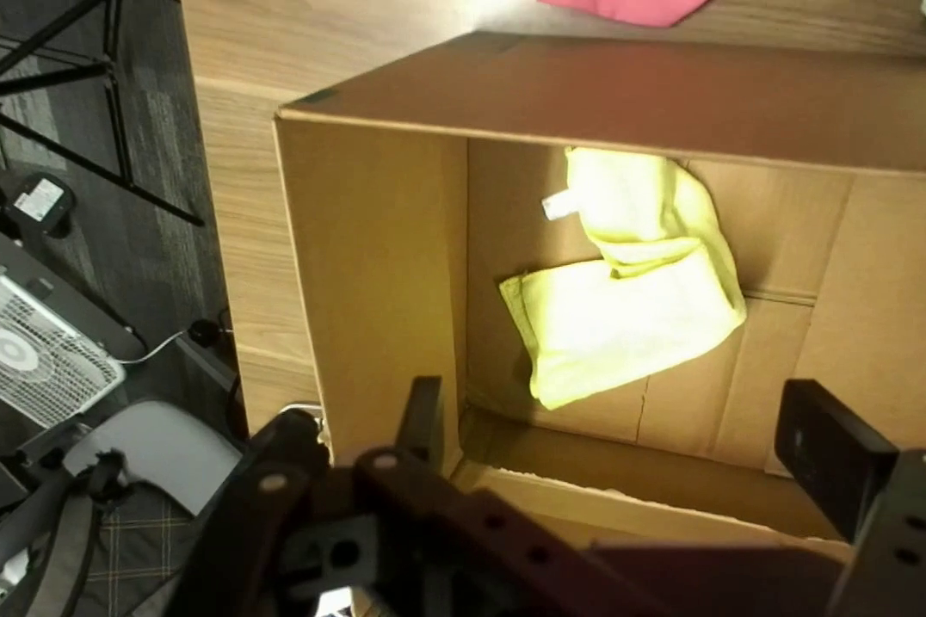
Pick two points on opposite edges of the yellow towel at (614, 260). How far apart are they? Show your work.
Real span ≈ 19.1 cm
Edges: (503, 299), (718, 224)
Span in the image = √((718 - 503)² + (299 - 224)²) = 228 px
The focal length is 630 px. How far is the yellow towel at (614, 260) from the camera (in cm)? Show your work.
Distance from the camera = focal length × real span / span in the image = 630 × 19.1 / 228 = 52.8 cm
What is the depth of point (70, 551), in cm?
115.7
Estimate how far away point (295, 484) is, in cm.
10.6
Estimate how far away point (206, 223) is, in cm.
155.4
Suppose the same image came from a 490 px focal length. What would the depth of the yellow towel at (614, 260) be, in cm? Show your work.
Distance from the camera = focal length × real span / span in the image = 490 × 19.1 / 228 = 41.0 cm
